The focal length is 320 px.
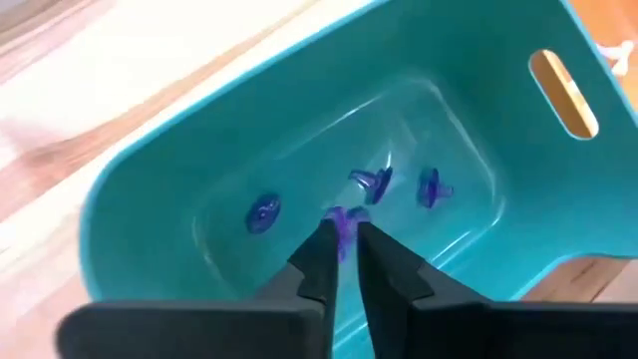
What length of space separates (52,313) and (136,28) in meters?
0.153

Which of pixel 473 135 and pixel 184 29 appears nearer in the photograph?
pixel 184 29

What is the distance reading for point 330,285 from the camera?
66 mm

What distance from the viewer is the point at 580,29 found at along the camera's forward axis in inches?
5.14

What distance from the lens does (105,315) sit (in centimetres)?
3.3

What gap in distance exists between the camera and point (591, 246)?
0.492ft

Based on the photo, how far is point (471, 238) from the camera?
19.6 cm

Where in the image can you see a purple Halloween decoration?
(342, 221)

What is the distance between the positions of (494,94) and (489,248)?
3.50 inches

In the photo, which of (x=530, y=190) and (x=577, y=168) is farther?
(x=530, y=190)

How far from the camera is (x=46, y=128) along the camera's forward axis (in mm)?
163

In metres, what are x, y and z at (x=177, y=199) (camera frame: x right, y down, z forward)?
(-0.065, 0.008, 0.147)

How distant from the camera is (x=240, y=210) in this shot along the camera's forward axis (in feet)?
0.572

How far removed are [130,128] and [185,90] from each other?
0.116 feet

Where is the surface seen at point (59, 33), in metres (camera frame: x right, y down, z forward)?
(-0.136, -0.077, 0.166)

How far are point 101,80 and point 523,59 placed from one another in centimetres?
21.4

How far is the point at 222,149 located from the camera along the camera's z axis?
0.454 feet

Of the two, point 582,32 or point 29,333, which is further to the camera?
point 29,333
